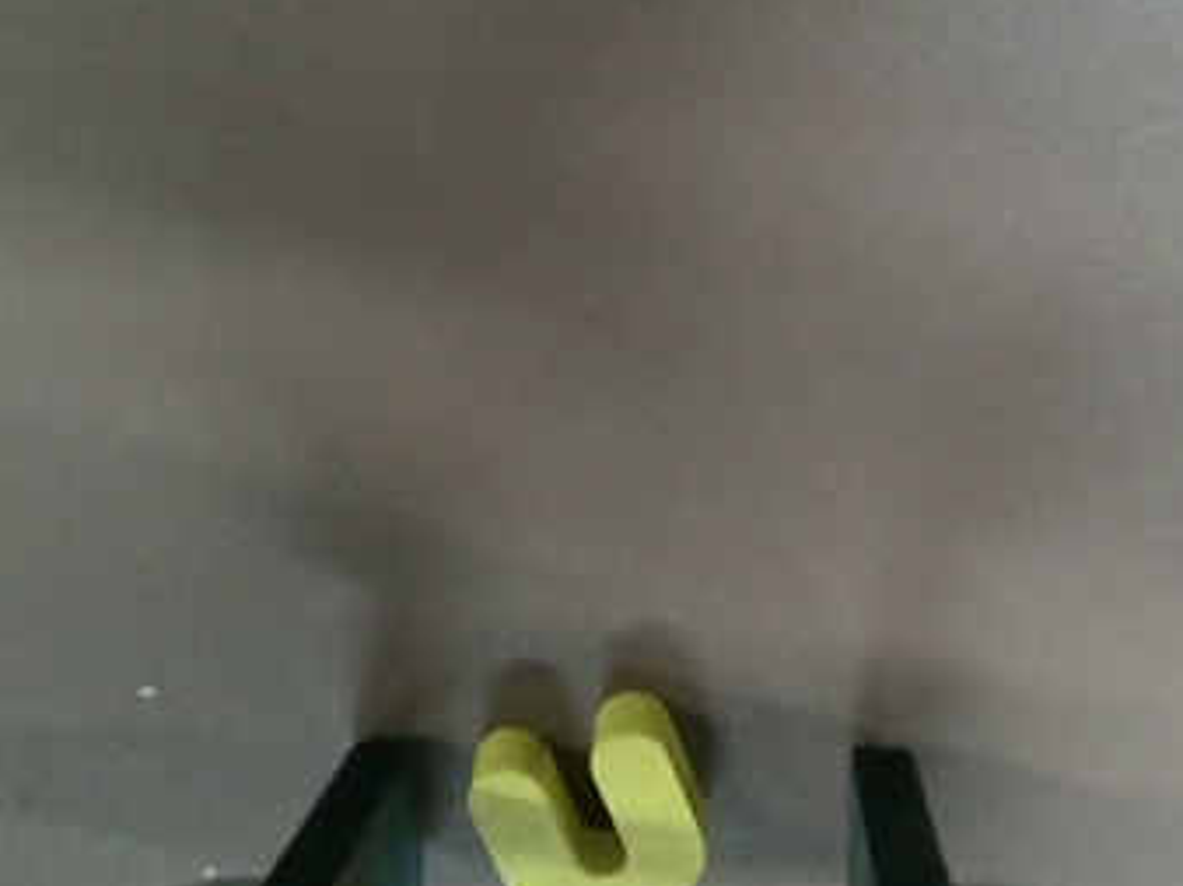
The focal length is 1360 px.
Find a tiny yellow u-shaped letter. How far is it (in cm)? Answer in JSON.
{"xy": [572, 873], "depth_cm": 14.9}
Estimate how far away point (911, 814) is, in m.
0.139
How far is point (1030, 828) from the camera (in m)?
0.158
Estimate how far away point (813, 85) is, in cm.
12.9
